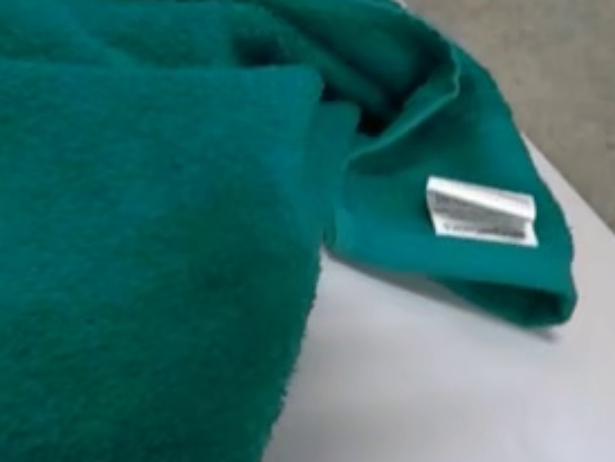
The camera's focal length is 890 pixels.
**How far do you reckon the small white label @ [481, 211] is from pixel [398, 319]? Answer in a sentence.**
As the crow flies, the small white label @ [481, 211] to pixel [398, 319] is 0.064m.

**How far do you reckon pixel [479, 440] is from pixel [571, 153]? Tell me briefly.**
As the crow flies, pixel [479, 440] to pixel [571, 153] is 0.342m.

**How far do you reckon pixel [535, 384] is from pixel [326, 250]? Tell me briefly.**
As the crow flies, pixel [535, 384] to pixel [326, 250] is 0.101m.

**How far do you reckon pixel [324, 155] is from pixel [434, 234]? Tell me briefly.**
As the crow flies, pixel [324, 155] to pixel [434, 234] is 0.054m.

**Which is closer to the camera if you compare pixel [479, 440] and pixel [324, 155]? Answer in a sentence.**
In this photo, of pixel [479, 440] and pixel [324, 155], the one closer to the camera is pixel [479, 440].

